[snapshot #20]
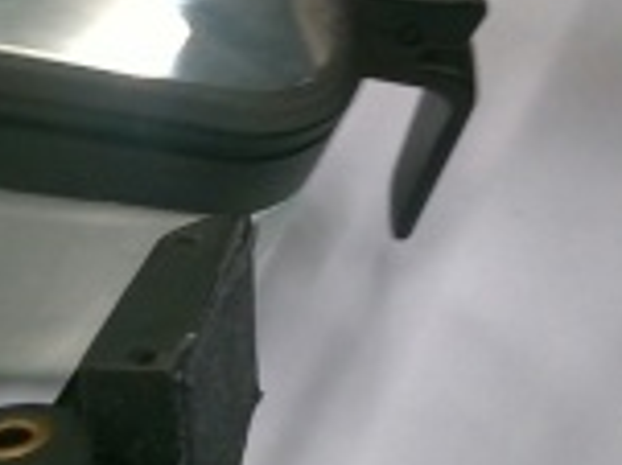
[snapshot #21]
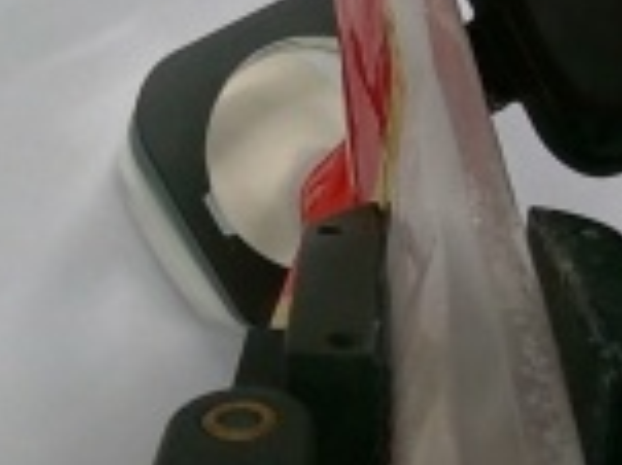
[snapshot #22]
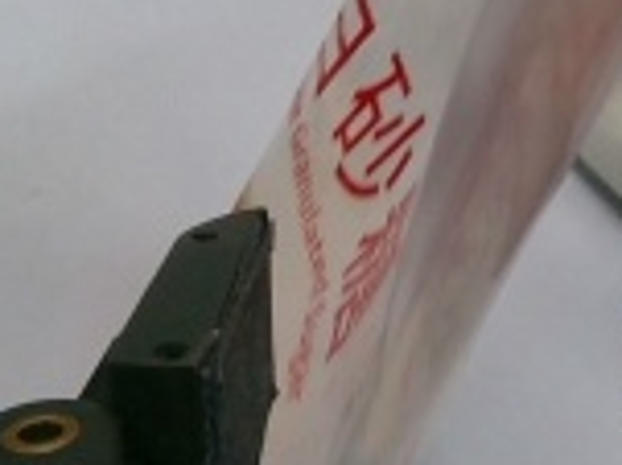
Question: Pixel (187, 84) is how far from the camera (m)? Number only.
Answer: 0.288

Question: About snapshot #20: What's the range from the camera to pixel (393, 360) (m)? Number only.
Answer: 0.191

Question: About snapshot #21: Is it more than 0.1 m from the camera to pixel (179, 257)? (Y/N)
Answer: Y

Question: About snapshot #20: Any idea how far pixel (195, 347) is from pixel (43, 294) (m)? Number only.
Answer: 0.079

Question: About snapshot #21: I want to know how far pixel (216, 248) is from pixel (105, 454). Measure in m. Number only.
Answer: 0.102

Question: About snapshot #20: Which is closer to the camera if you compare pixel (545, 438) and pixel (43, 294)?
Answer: pixel (43, 294)

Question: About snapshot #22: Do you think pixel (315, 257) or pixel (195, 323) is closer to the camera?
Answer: pixel (195, 323)

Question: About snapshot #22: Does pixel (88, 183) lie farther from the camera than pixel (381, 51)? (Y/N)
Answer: Y

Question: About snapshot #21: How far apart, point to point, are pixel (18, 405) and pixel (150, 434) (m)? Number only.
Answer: 0.039

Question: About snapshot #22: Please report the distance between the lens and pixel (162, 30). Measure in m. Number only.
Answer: 0.301

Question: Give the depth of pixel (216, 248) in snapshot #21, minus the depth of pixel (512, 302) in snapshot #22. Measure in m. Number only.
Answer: -0.060

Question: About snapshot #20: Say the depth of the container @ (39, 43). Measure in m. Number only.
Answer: 0.108

